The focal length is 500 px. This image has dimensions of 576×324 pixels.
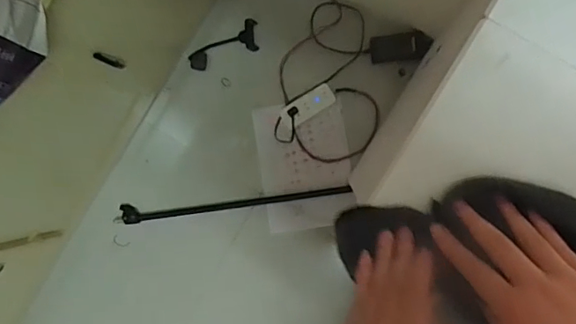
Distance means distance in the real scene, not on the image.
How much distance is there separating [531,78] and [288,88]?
0.797m

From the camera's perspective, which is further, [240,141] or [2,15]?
[240,141]

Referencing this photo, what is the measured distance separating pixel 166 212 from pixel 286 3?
1.896 ft

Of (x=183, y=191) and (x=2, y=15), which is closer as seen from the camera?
(x=2, y=15)

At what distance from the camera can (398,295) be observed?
14.29 inches

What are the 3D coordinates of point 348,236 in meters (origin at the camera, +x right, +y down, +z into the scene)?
(0.049, 0.060, 0.407)

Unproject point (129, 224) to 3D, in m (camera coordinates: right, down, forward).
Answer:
(-0.386, 0.151, 1.218)

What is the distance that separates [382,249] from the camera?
0.384m

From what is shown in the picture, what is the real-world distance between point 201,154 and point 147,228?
0.240 m

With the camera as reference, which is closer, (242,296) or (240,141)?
(240,141)

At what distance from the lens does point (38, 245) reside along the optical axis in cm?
107.8

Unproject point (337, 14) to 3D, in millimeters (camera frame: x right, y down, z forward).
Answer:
(112, -332, 1131)

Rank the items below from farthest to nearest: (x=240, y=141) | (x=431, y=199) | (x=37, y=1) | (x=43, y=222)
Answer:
1. (x=240, y=141)
2. (x=43, y=222)
3. (x=37, y=1)
4. (x=431, y=199)

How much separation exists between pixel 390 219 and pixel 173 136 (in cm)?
89.2

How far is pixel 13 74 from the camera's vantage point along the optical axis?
60.7cm

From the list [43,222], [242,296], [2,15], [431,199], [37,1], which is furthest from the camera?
[242,296]

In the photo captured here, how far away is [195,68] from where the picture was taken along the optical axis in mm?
1165

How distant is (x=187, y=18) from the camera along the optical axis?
3.792ft

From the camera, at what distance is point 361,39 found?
113.8 cm

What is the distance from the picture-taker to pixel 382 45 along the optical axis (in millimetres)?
1140

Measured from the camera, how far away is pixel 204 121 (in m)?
1.192

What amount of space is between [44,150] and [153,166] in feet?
0.973

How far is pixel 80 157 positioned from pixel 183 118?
0.817 ft
